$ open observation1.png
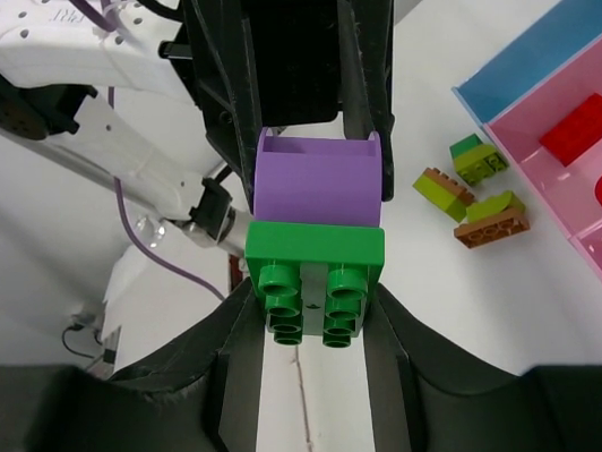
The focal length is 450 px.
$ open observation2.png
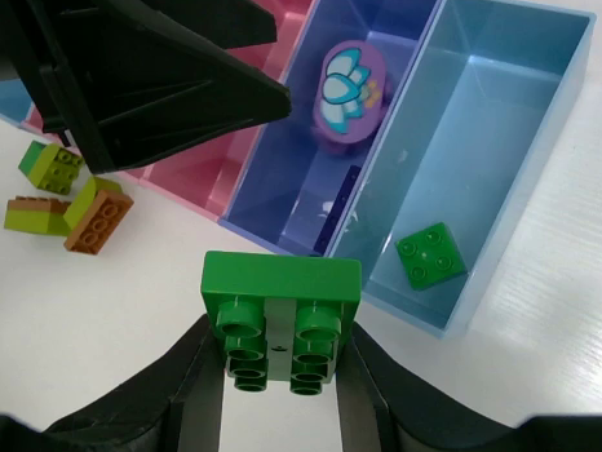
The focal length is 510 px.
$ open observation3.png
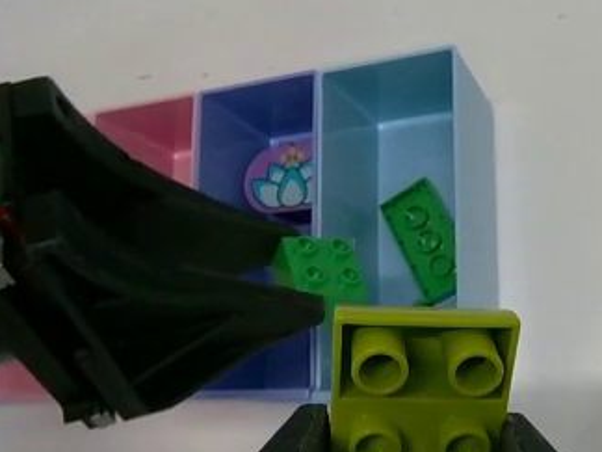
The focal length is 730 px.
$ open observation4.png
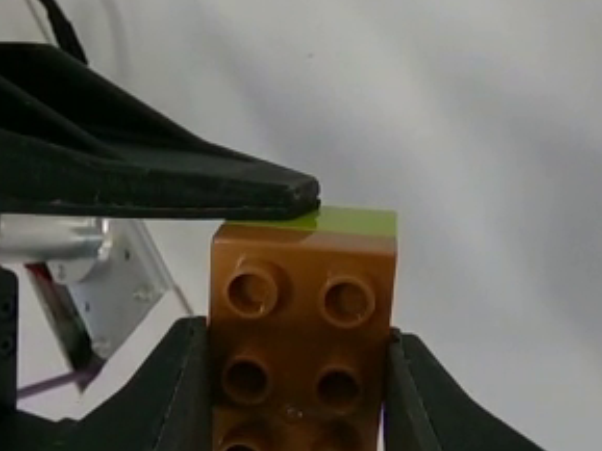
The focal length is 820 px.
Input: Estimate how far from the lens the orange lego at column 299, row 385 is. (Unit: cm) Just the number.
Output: 14.3
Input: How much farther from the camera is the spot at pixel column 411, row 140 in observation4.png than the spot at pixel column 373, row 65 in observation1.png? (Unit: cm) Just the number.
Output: 25.1
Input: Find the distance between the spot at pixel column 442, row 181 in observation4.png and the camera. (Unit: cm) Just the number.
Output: 38.8
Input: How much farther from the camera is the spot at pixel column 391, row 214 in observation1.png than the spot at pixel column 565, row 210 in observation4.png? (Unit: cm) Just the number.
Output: 20.7
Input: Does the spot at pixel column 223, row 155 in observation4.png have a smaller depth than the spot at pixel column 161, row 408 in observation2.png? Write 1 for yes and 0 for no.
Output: 0
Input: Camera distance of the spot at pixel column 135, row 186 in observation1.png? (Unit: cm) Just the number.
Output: 55.5
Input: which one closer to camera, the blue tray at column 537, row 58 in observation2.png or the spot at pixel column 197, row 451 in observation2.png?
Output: spot at pixel column 197, row 451 in observation2.png
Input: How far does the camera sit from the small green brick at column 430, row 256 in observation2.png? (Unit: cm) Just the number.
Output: 30.3
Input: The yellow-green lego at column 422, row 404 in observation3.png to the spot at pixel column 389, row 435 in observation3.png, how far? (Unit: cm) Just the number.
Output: 0.8
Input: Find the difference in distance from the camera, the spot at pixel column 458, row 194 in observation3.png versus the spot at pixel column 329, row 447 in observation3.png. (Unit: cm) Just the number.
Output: 20.2
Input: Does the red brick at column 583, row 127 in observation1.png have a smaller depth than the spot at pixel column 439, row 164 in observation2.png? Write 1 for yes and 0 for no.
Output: 0
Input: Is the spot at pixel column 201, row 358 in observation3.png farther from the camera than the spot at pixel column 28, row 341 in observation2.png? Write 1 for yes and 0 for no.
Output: 0
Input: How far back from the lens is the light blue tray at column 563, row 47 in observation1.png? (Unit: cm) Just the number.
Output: 44.5
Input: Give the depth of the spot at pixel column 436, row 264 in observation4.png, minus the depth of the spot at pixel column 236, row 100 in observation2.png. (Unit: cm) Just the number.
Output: 18.1
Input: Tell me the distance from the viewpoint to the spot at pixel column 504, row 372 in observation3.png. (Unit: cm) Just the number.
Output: 12.4
